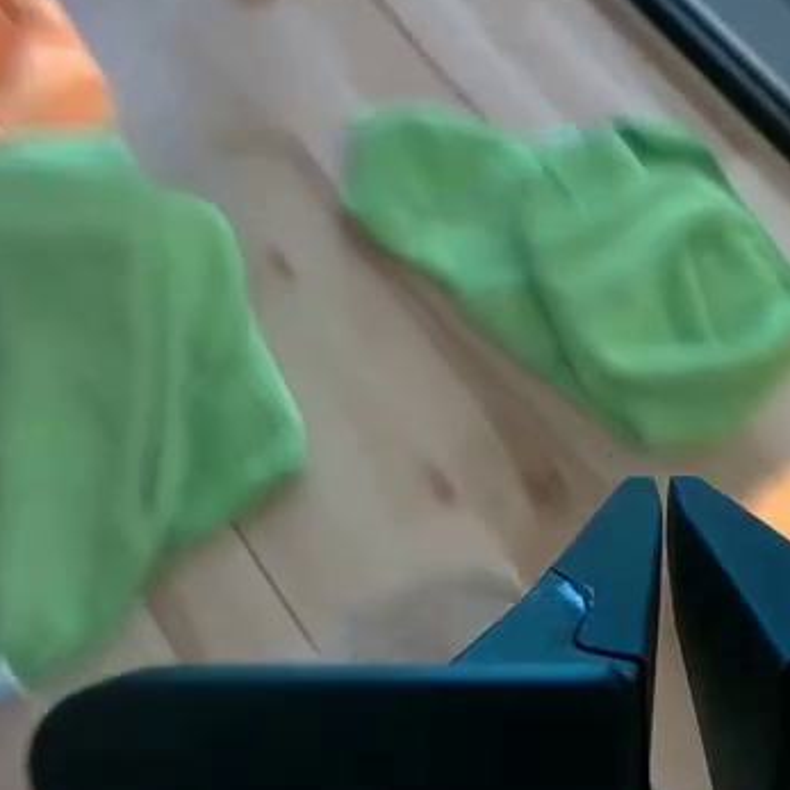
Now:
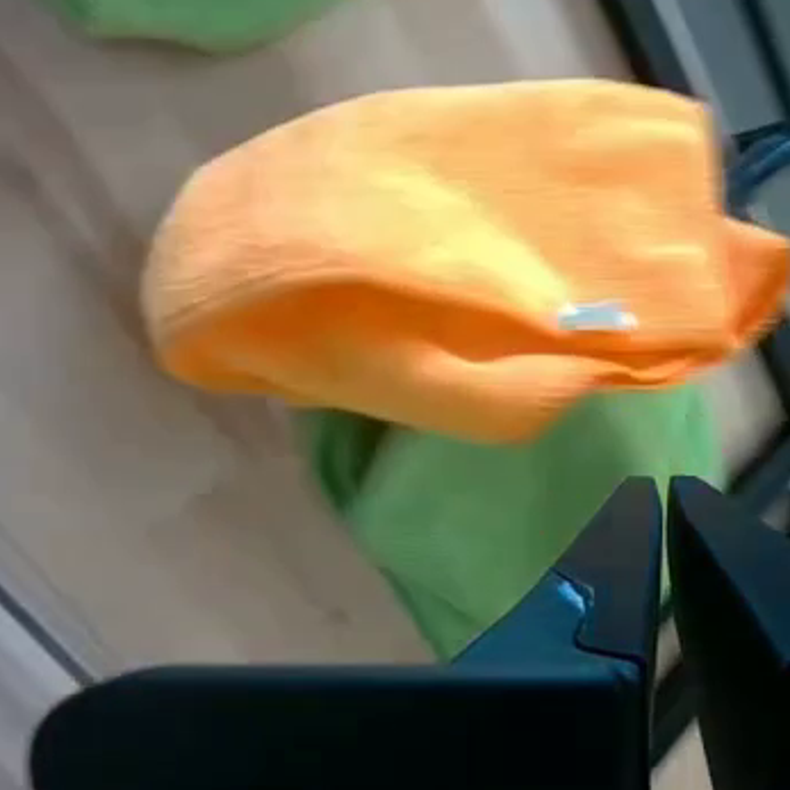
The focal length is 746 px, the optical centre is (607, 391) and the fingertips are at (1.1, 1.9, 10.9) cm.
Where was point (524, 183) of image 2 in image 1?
out of view
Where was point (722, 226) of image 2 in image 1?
out of view
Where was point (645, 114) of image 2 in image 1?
out of view
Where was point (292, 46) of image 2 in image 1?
[755, 430]
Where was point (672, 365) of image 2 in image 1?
out of view
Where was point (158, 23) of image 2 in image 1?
[683, 437]
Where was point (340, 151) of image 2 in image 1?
out of view
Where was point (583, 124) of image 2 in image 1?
out of view
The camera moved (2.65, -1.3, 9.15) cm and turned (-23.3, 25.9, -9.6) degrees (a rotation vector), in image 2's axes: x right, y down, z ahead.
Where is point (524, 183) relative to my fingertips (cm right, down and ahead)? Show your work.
Match in image 1: out of view, so can't triangulate
Depth ~ 25.2 cm
Right of the camera = (x - centre x) * depth / focal length = (524 - 607) * 25.2 / 746 = -2.8 cm
Down from the camera = (y - centre y) * depth / focal length = (183 - 391) * 25.2 / 746 = -7.0 cm
From the fingertips = (right, down, depth) - fingertips = (-2.8, -7.0, 25.2) - (1.1, 1.9, 10.9) = (-3.9, -8.9, 14.3) cm
Is that point where the fingertips would close? no
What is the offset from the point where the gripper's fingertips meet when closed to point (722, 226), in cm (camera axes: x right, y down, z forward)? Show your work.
Match in image 1: out of view, so can't triangulate
Depth ~ 26.2 cm
Right of the camera = (x - centre x) * depth / focal length = (722 - 607) * 26.2 / 746 = 4.0 cm
Down from the camera = (y - centre y) * depth / focal length = (226 - 391) * 26.2 / 746 = -5.8 cm
From the fingertips = (right, down, depth) - fingertips = (4.0, -5.8, 26.2) - (1.1, 1.9, 10.9) = (2.9, -7.7, 15.3) cm
Is that point where the fingertips would close? no
